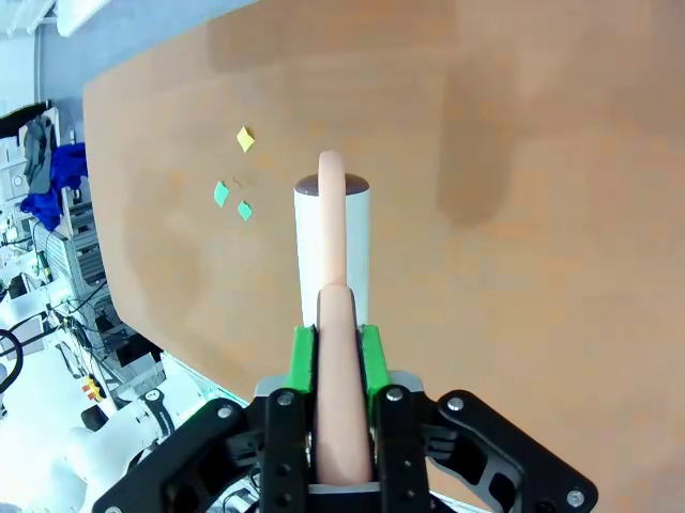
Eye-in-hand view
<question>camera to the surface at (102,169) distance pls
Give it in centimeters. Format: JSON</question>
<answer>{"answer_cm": 70.6}</answer>
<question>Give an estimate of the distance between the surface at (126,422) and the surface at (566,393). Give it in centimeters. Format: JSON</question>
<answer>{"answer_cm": 86.9}</answer>
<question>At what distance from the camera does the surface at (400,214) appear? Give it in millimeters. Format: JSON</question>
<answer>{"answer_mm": 344}</answer>
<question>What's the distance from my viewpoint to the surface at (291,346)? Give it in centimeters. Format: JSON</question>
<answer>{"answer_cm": 49.2}</answer>
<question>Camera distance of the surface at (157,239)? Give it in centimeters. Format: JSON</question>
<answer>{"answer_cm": 62.3}</answer>
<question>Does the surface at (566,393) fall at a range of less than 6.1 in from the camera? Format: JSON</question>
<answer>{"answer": false}</answer>
